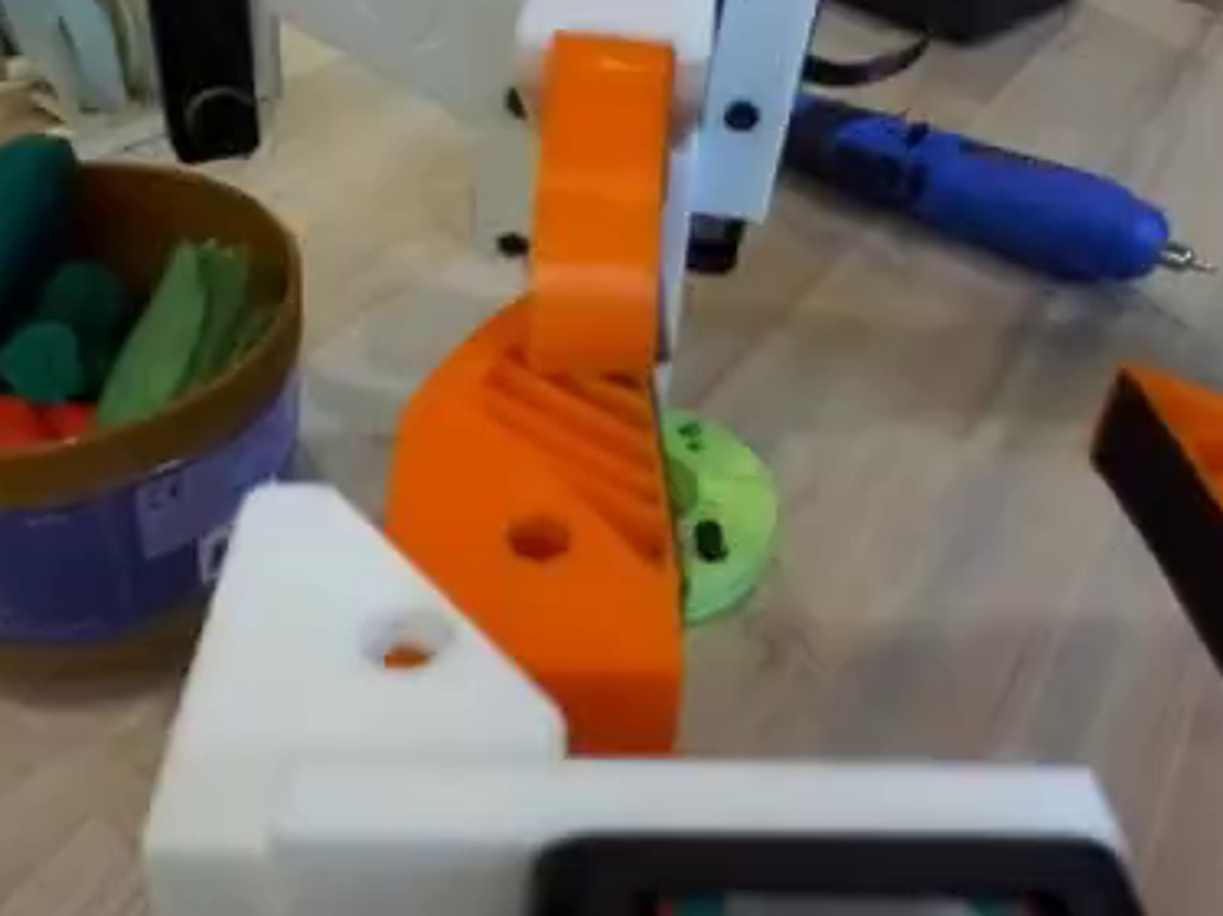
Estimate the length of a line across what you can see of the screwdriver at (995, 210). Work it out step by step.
Actual size: about 4.4 cm
Edges: (984, 247), (1014, 154)
Size in the image = sqrt((1014 - 984)^2 + (247 - 154)^2) = 98 px
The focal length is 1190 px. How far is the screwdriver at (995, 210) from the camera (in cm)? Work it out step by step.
Depth = focal length * actual size / size in the image = 1190 * 4.4 / 98 = 53.4 cm
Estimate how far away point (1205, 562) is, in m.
0.140
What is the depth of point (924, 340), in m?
0.499
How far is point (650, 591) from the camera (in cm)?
11.3
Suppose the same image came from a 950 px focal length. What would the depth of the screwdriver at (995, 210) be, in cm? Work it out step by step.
Depth = focal length * actual size / size in the image = 950 * 4.4 / 98 = 42.7 cm
